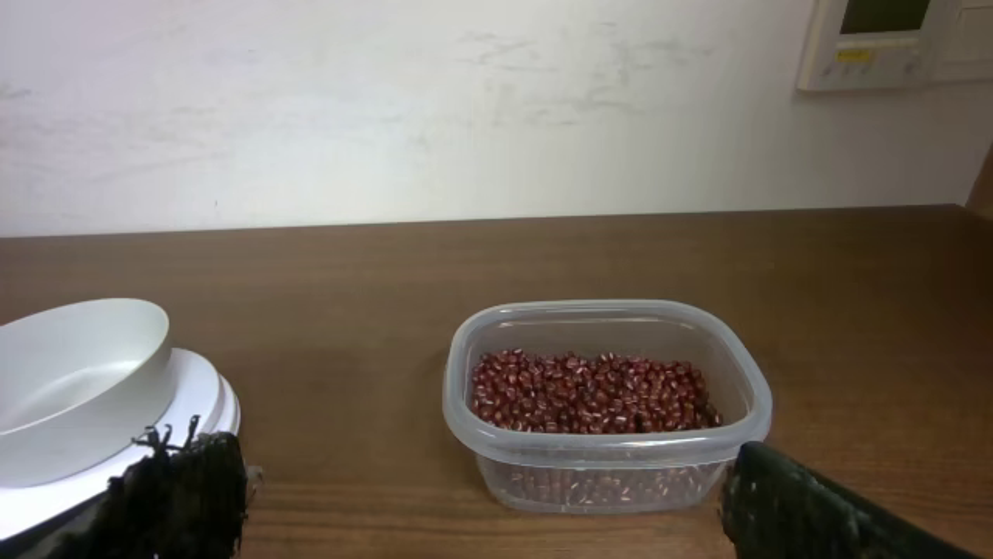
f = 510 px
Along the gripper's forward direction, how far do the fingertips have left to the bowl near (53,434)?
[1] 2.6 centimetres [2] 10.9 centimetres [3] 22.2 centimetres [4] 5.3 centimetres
2

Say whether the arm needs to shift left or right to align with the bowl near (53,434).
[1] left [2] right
1

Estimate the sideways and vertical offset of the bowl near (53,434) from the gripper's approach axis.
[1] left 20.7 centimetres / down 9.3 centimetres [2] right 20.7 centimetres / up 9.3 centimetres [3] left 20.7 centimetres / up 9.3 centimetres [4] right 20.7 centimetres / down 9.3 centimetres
1

